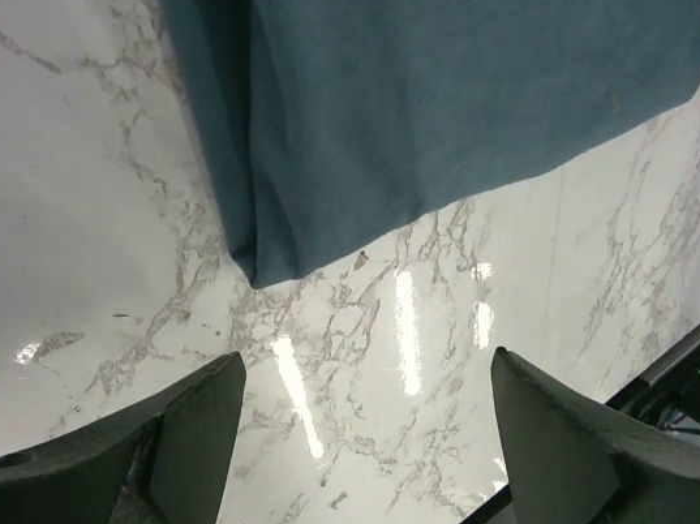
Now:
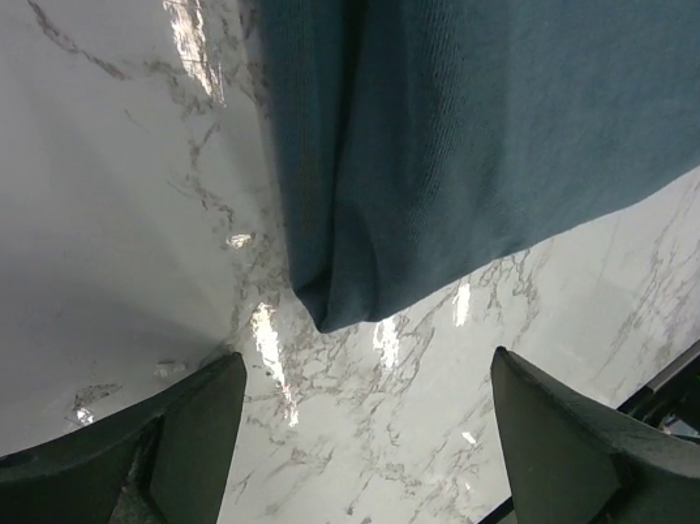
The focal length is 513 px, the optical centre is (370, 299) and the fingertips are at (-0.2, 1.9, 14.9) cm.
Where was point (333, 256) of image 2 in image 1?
[256, 221]
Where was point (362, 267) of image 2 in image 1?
[278, 227]
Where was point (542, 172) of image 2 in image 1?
[419, 135]
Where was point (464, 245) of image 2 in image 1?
[364, 204]
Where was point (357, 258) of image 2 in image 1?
[273, 219]
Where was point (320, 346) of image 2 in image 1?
[265, 309]
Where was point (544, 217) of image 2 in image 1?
[435, 177]
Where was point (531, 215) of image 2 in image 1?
[419, 175]
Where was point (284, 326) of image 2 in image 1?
[228, 289]
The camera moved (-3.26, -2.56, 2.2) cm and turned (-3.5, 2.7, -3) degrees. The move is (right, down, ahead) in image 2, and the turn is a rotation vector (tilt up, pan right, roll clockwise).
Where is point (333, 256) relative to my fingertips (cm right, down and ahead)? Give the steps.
In image 1: (256, 221)
Lens distortion: small
Without the rotation = (256, 221) rotated by (3.5, -2.7, 3) degrees = (234, 181)
Disparity in x = 234 - 333 = -99 px
Pixels from centre = 234 - 370 = -136 px
Depth = (focal length * move right - pixels from centre * move ahead) / disparity = (513 * (-3.26) - (-136) * 2.2) / (-99) = (-1672.38 - (-299.2)) / (-99) = -1373.18 / (-99) = 13.9 cm
Right of the camera = (x - centre x) * depth / focal length = (333 - 370) * 13.9 / 513 = -1.0 cm
Down from the camera = (y - centre y) * depth / focal length = (256 - 299) * 13.9 / 513 = -1.2 cm
From the fingertips = (right, down, depth) - fingertips = (-1.0, -1.2, 13.9) - (-0.2, 1.9, 14.9) = (-0.8, -3.1, -1.0) cm
Between the fingers? no
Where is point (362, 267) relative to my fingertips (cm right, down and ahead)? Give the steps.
In image 1: (278, 227)
Lens distortion: small
Without the rotation = (278, 227) rotated by (3.5, -2.7, 3) degrees = (256, 188)
Disparity in x = 256 - 362 = -106 px
Pixels from centre = 256 - 370 = -114 px
Depth = (focal length * move right - pixels from centre * move ahead) / disparity = (513 * (-3.26) - (-114) * 2.2) / (-106) = (-1672.38 - (-250.8)) / (-106) = -1421.58 / (-106) = 13.4 cm
Right of the camera = (x - centre x) * depth / focal length = (362 - 370) * 13.4 / 513 = -0.2 cm
Down from the camera = (y - centre y) * depth / focal length = (267 - 299) * 13.4 / 513 = -0.8 cm
From the fingertips = (right, down, depth) - fingertips = (-0.2, -0.8, 13.4) - (-0.2, 1.9, 14.9) = (0.0, -2.7, -1.5) cm
Between the fingers? no
